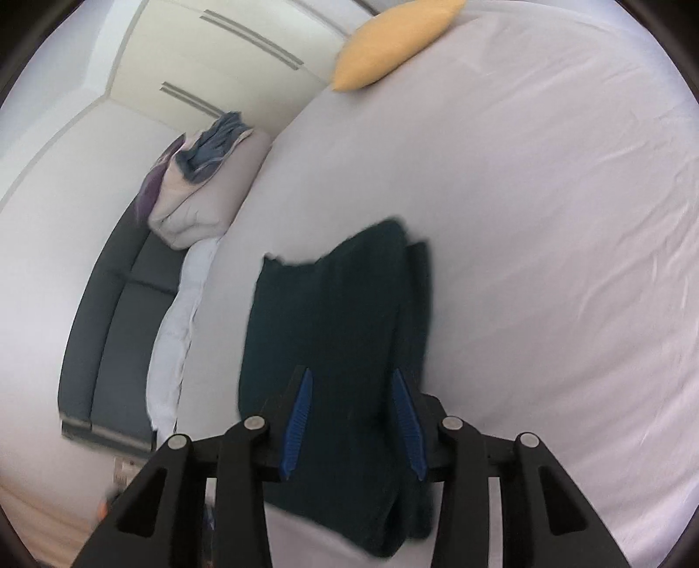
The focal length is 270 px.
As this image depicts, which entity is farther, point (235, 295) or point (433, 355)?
point (235, 295)

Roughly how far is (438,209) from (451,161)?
2.34 inches

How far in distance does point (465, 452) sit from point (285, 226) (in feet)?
1.602

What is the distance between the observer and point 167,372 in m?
0.882

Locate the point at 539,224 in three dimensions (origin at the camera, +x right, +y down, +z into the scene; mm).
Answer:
(129, -53, 145)

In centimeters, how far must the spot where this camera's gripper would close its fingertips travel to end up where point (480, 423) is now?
8.4

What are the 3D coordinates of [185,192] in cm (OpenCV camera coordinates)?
(-76.8, -51.1, 100.9)

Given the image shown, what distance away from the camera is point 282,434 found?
0.073 meters

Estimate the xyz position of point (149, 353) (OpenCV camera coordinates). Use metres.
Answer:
(-1.071, 0.274, 1.132)

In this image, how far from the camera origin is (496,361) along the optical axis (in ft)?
0.468

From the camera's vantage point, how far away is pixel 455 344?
0.554ft

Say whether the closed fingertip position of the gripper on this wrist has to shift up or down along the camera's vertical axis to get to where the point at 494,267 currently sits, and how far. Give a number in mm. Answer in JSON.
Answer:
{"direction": "up", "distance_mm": 60}

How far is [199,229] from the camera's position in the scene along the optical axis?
1.175 meters

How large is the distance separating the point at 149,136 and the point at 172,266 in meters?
1.441

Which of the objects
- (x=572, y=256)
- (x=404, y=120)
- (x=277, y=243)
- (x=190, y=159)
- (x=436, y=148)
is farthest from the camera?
(x=190, y=159)

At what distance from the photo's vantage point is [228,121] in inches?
44.52

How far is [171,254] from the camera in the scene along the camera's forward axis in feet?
4.607

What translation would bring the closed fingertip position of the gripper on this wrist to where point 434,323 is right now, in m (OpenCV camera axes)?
(0.060, -0.021, 0.058)

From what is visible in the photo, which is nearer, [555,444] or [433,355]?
[555,444]

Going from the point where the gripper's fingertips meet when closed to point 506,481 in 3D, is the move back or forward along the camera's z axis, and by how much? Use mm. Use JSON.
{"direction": "back", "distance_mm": 72}

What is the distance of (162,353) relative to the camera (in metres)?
0.937

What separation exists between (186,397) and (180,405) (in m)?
0.103

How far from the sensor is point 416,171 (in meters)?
0.260

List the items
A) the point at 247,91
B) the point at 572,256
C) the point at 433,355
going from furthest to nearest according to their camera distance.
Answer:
the point at 247,91 → the point at 433,355 → the point at 572,256

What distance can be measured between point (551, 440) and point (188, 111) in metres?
2.848

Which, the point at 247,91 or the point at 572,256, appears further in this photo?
the point at 247,91

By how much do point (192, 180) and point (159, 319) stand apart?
2.574 feet
